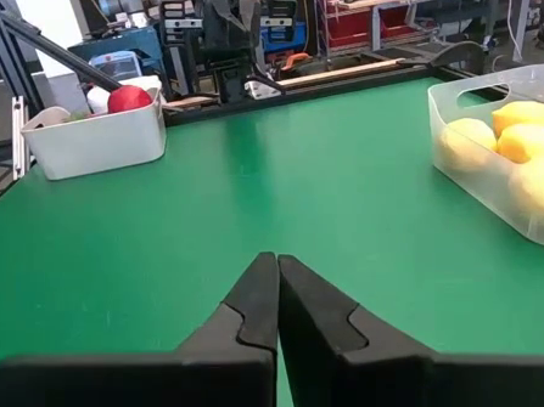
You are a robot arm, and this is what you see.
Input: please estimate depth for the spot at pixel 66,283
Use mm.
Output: 344
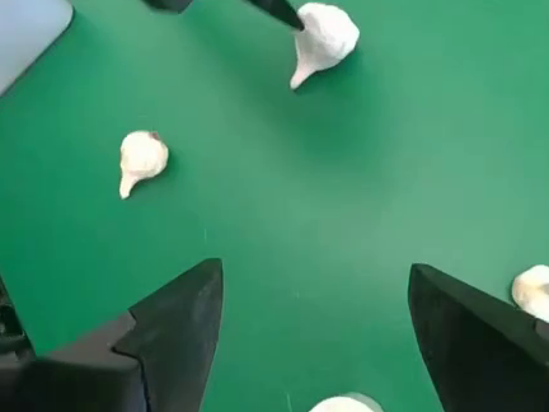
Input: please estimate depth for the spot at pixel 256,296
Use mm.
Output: 340
